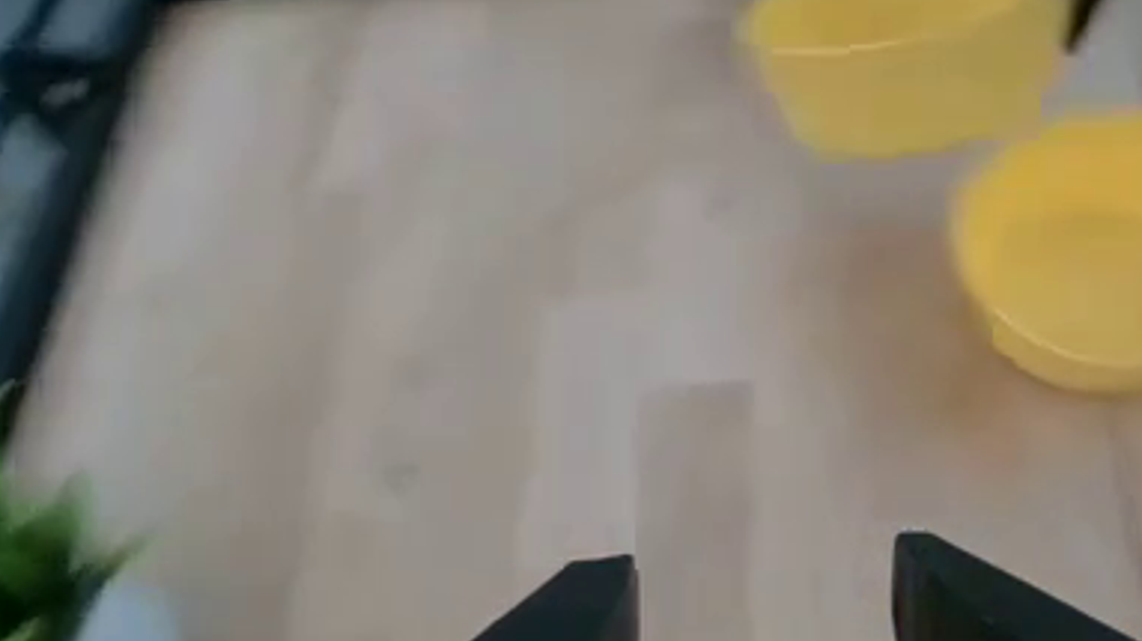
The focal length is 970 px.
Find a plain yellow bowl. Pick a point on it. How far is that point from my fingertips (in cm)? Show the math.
Where the fingertips would meet: pixel (756, 569), depth ~ 11.0 cm
Plain yellow bowl: pixel (907, 43), depth ~ 29.8 cm
Forward = object depth - fingertip depth = 29.8 - 11.0 = 18.8 cm
Right of the fingertips ~ 6.5 cm
Down from the fingertips ~ -13.0 cm
Straight-line distance = sqrt(forward**2 + right**2 + down**2) = sqrt(18.8**2 + 6.5**2 + (-13.0)**2) = 23.8 cm
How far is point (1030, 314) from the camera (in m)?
0.393
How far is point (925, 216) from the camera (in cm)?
43.2
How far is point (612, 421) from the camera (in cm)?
40.7
